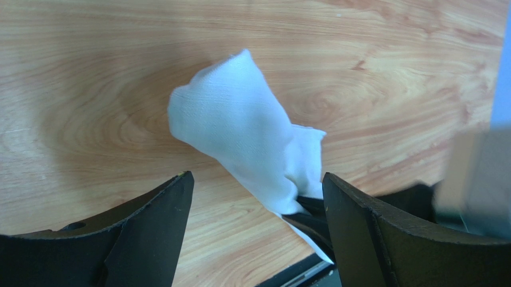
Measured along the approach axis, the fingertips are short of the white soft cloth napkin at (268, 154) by 28 millimeters.
